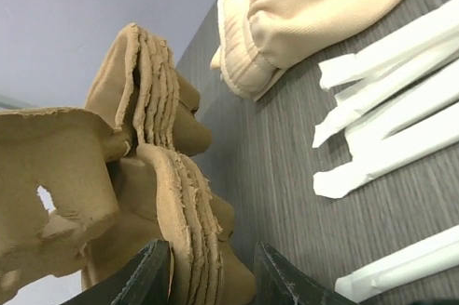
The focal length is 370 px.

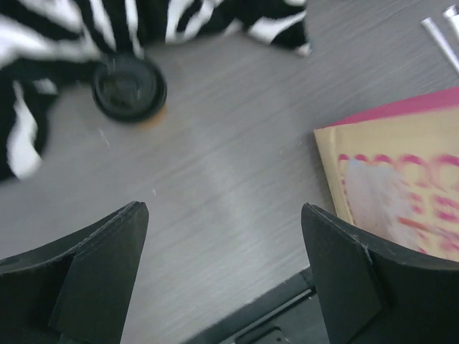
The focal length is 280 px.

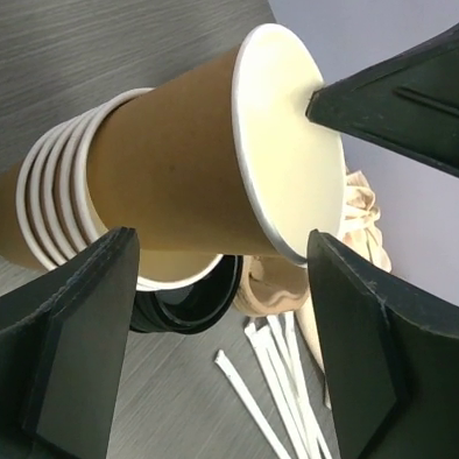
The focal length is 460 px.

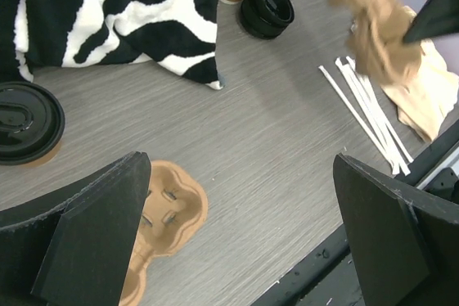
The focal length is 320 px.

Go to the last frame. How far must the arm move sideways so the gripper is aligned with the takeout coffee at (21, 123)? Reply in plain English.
Just about 22.1 centimetres to the left.
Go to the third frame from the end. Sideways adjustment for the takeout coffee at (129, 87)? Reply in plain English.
Estimate: 11.3 centimetres to the left.
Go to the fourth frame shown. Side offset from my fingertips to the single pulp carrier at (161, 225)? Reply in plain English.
About 11.0 centimetres to the left, I think.
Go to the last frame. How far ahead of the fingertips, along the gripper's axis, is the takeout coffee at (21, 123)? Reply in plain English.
11.9 centimetres ahead.
